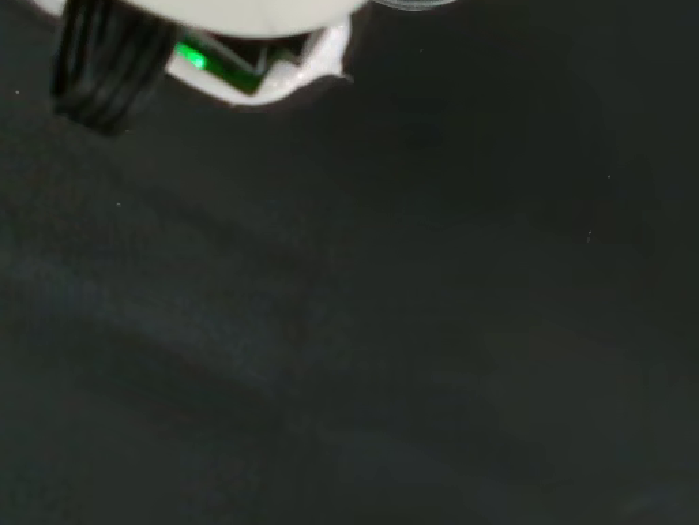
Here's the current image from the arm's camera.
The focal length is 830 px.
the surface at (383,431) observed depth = 37 cm
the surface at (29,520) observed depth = 29 cm
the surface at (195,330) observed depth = 34 cm
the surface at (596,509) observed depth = 42 cm
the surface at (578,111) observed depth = 54 cm
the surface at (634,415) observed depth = 46 cm
